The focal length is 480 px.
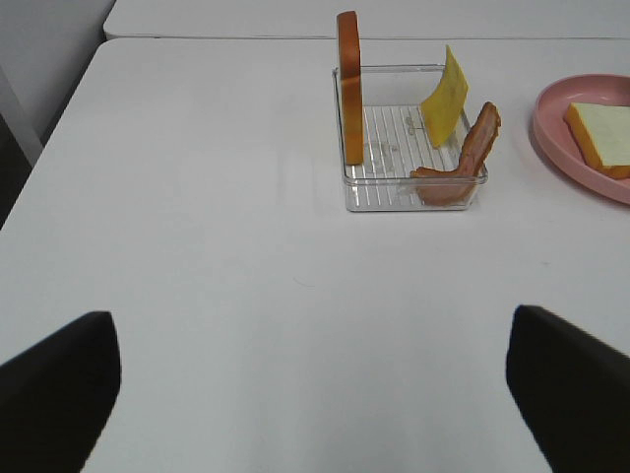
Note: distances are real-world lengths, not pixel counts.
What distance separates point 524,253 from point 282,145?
0.271m

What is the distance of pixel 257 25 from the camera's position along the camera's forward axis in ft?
2.344

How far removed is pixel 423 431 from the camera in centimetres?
34.1

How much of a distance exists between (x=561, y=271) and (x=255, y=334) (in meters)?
0.274

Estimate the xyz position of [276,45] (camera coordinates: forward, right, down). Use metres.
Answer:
(0.679, -0.051, -0.235)

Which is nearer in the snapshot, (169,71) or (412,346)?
(412,346)

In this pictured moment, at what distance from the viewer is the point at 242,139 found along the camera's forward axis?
547mm

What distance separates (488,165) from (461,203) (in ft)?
0.259

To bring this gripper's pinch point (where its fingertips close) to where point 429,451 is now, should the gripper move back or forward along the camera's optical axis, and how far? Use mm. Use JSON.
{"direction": "forward", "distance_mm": 212}

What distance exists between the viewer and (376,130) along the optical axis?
56.2 cm

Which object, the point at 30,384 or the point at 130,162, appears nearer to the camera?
the point at 30,384

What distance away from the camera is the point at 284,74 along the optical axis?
634mm

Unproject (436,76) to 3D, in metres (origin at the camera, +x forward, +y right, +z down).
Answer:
(0.570, 0.144, -0.162)

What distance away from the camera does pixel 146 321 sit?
15.55 inches

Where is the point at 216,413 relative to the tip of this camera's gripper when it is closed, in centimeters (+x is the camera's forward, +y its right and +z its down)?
(22.6, -6.9, 10.9)

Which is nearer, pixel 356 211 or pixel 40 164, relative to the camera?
pixel 356 211

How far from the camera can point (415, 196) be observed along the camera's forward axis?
47.0 cm

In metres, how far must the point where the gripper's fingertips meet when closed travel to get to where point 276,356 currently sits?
0.269

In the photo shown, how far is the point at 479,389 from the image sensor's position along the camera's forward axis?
1.187 ft

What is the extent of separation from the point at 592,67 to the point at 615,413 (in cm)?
69.0

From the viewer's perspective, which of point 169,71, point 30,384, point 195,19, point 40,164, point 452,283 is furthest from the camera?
point 195,19

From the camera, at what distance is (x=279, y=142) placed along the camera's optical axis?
1.786 feet

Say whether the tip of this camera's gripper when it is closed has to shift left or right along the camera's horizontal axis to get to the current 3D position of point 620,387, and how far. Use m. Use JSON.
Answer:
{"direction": "right", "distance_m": 0.052}

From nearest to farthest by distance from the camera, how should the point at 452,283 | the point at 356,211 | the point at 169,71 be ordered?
1. the point at 452,283
2. the point at 356,211
3. the point at 169,71

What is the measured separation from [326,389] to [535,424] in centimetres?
26.6

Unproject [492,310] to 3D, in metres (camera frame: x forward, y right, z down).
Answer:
(0.406, 0.149, 0.080)

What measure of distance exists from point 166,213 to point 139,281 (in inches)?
3.11
